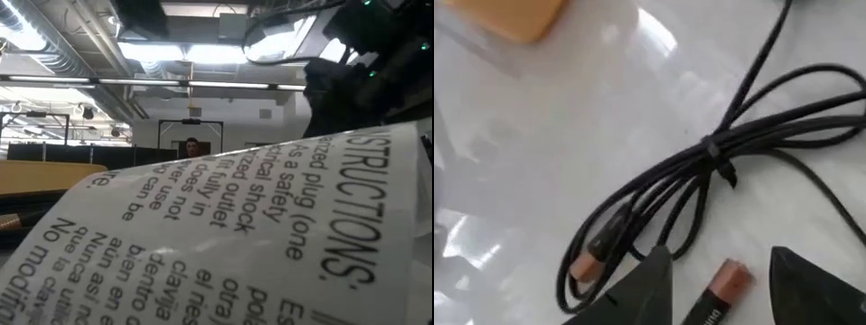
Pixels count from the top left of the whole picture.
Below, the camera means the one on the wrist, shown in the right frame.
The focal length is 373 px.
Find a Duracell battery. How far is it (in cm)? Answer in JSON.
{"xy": [709, 316], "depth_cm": 16.8}
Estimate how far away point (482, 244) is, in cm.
27.0
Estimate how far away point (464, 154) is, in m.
0.310
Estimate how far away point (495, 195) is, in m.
0.278
